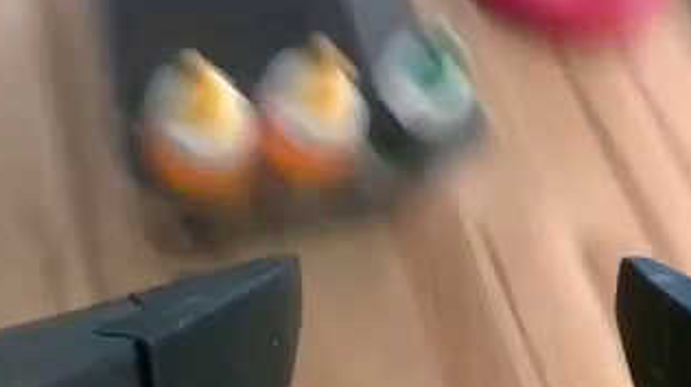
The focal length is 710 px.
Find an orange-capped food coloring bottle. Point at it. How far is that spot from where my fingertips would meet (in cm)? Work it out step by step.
Where the fingertips would meet: pixel (471, 284), depth ≈ 10.9 cm
Orange-capped food coloring bottle: pixel (309, 95), depth ≈ 24.0 cm
Ahead = object depth − fingertip depth = 24.0 − 10.9 = 13.1 cm
Right of the fingertips ≈ -4.2 cm
Down from the fingertips ≈ -4.1 cm
Distance = √(ahead² + right² + down²) = √(13.1² + (-4.2)² + (-4.1)²) = 14.4 cm
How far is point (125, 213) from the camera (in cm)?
30.4
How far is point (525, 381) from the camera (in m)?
0.321
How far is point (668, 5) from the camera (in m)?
0.461
